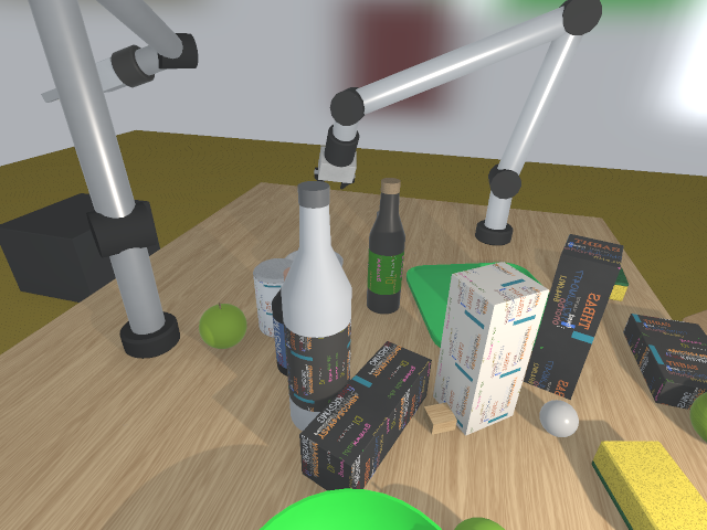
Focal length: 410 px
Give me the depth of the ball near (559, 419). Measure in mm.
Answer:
about 487 mm
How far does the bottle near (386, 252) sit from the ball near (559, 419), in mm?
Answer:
about 330 mm
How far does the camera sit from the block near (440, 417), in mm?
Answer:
about 508 mm
